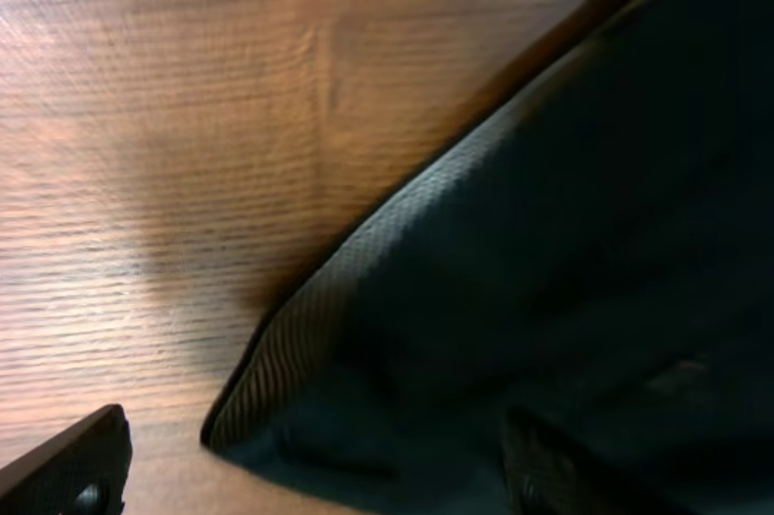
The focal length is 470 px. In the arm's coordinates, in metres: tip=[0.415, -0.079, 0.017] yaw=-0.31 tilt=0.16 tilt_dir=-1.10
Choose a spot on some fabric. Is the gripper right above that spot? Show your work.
Fabric: at (564, 291)
Spot straight below the gripper: (303, 336)
Gap right in the picture ≈ 0.067 m
Gap up in the picture ≈ 0.010 m
Picture right, in the arm's axes = (cos(yaw), sin(yaw)) = (cos(-0.31), sin(-0.31)) = (0.952, -0.305)
Picture up, in the arm's axes = (-sin(yaw), cos(yaw)) = (0.305, 0.952)
Move = gap right × picture right + gap up × picture up = 0.067 × (0.952, -0.305) + 0.010 × (0.305, 0.952) = (0.067, -0.011) m
New position = tip + move = (0.415, -0.079) + (0.067, -0.011) = (0.482, -0.090) m
Distance to move = √(0.067² + (-0.011)²) = 0.068 m
Lined up (within 0.02 m)? 0.068 ≥ 0.02, so no
